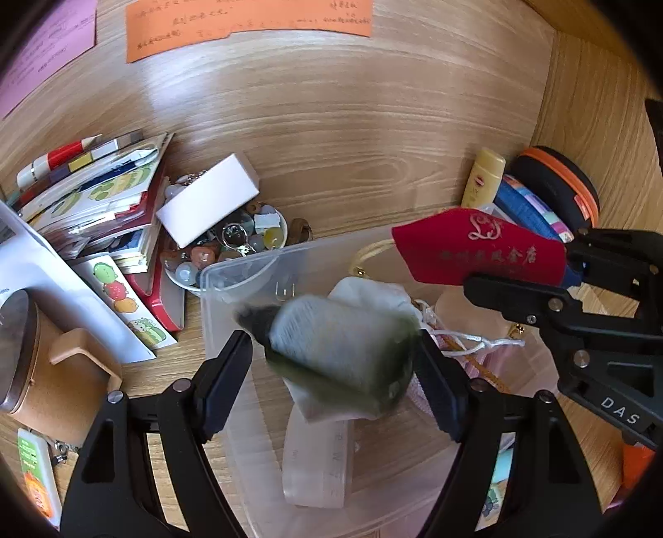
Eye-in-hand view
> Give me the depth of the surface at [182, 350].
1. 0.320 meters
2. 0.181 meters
2
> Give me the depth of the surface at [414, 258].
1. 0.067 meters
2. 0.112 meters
2
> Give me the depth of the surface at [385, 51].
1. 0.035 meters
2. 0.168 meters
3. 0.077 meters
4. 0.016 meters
2
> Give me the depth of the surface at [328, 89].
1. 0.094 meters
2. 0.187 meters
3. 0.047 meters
2
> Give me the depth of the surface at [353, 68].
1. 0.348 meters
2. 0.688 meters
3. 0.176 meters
3
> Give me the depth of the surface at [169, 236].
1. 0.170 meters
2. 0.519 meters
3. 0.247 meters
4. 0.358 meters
1
